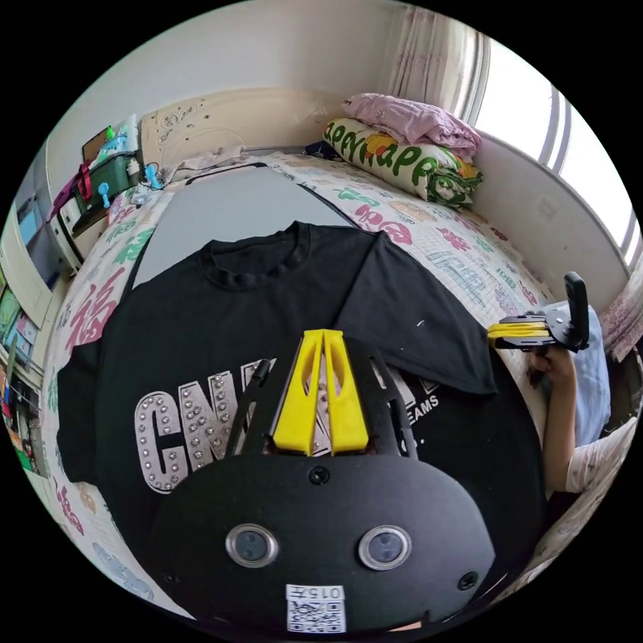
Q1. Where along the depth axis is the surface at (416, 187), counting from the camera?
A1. 84.0 cm

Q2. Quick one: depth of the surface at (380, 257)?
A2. 37.4 cm

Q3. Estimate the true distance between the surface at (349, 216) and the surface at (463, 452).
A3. 64.8 cm

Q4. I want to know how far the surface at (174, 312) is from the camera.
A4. 26.0 cm

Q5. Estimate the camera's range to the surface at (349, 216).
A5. 53.9 cm

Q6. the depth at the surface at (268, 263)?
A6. 33.5 cm

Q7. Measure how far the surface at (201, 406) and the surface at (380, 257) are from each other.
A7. 40.9 cm

